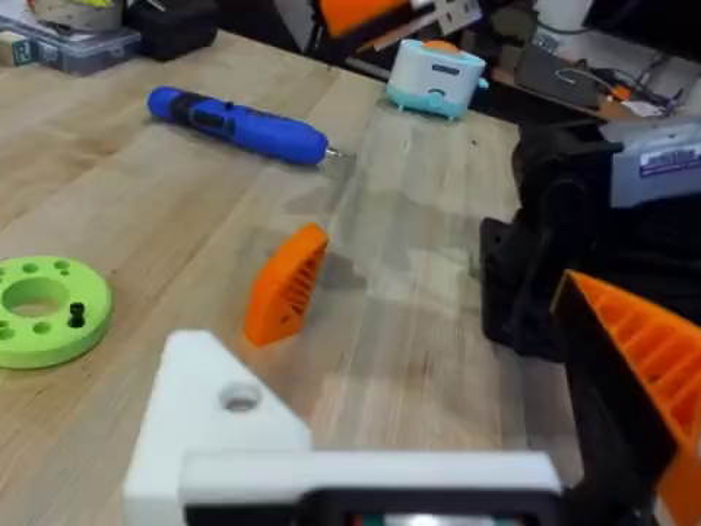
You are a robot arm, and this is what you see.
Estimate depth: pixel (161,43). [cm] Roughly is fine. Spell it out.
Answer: Seventy-two centimetres.
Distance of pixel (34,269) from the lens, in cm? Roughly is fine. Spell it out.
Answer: Thirty-four centimetres.
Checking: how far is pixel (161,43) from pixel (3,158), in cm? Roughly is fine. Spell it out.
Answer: Thirty-four centimetres.
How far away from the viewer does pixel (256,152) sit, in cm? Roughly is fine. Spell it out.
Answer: Sixty centimetres.
